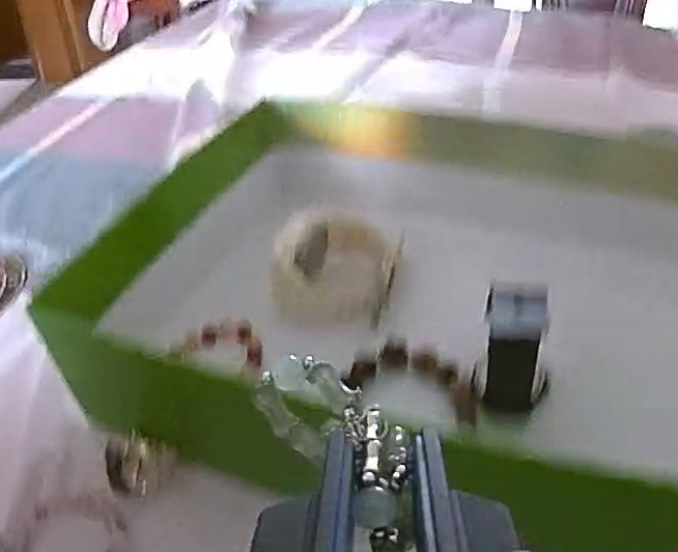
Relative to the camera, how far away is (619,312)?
0.974 ft

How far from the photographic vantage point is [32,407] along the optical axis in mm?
297

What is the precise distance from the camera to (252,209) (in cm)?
39.0

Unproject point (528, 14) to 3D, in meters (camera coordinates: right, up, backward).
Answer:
(0.226, 0.322, -0.711)

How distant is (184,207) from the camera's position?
0.333 meters

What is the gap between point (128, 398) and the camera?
9.79 inches

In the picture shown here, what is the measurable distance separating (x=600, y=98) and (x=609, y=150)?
233 mm

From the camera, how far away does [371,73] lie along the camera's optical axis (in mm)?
590

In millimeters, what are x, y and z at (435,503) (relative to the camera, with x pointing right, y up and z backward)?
(15, -35, -94)

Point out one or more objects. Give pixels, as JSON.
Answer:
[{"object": "pale-green beaded bracelet", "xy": [340, 419]}]

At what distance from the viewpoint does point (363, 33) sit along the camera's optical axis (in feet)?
2.275

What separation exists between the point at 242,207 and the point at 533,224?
171 mm

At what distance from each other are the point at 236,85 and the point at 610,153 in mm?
402

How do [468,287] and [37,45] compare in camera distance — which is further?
[37,45]

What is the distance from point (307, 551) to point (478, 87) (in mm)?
516

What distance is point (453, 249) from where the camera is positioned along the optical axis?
35.3 centimetres

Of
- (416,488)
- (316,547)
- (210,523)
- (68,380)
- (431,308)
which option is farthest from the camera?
(431,308)

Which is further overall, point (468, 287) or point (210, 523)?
point (468, 287)
